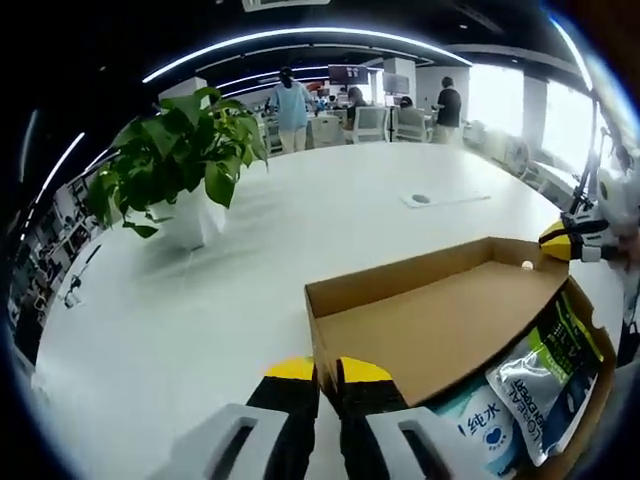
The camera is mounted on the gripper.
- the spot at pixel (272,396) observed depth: 68 millimeters
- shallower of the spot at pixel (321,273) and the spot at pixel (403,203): the spot at pixel (321,273)
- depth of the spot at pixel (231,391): 175 millimeters
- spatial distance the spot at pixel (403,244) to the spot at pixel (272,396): 301 millimeters
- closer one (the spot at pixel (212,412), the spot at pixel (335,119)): the spot at pixel (212,412)
